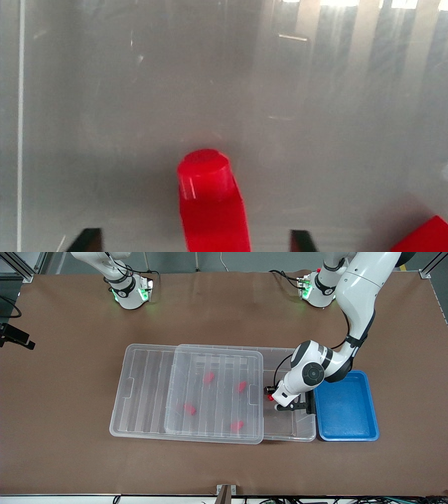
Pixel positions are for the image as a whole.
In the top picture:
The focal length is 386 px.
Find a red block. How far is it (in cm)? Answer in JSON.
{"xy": [213, 214], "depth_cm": 18.4}
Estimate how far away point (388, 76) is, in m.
0.21
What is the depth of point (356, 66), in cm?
20.5
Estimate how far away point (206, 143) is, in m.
0.21
